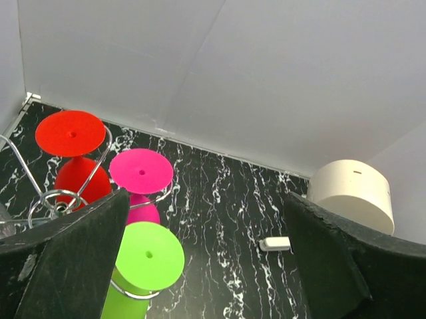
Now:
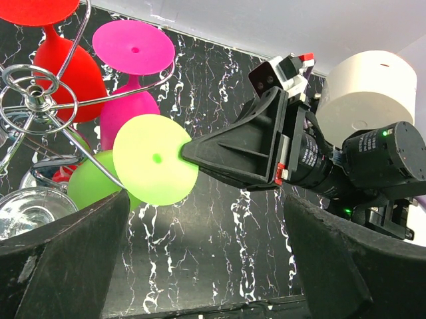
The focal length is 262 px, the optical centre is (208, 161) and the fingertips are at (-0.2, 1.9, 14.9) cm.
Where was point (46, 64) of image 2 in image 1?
[68, 179]
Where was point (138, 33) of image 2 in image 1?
[145, 159]
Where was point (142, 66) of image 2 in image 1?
[147, 186]
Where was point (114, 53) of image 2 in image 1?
[125, 175]
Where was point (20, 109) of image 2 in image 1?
[44, 220]
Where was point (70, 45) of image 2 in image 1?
[90, 164]
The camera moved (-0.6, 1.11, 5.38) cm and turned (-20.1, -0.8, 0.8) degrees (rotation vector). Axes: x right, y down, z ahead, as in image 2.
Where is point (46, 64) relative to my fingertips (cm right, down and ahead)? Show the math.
In image 1: (68, 179)
Lens distortion: small, but the parallax is too slight for a reliable depth
Depth by eye ≈ 28.3 cm
Right of the camera ≈ -17.8 cm
Down from the camera ≈ -10.6 cm
From the fingertips = (right, down, depth) − fingertips = (-17.8, -10.6, 28.3) − (-0.2, 1.9, 14.9) = (-17.6, -12.5, 13.4) cm
Would closing now pinch that exact spot? no
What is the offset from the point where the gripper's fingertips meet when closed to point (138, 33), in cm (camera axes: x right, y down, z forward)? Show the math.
In image 1: (145, 159)
Lens distortion: small
With the camera's turn undone = (145, 159) rotated by (20.1, 0.8, -0.8) degrees = (144, 64)
Shift in y = 64 − 33 = 31 px
Pixels from centre = 64 − 161 = -97 px
Depth = (focal length × move down − pixels from centre × move ahead) ÷ shift = (262 × 1.11 − (-97) × 5.38) ÷ 31 = (290.82 − (-521.86)) ÷ 31 = 812.68 ÷ 31 = 26.2 cm
Right of the camera = (x − centre x) × depth ÷ focal length = (138 − 208) × 26.2 ÷ 262 = -7.0 cm
Down from the camera = (y − centre y) × depth ÷ focal length = (33 − 161) × 26.2 ÷ 262 = -12.8 cm
From the fingertips = (right, down, depth) − fingertips = (-7.0, -12.8, 26.2) − (-0.2, 1.9, 14.9) = (-6.8, -14.7, 11.3) cm
Would closing now pinch that exact spot? no
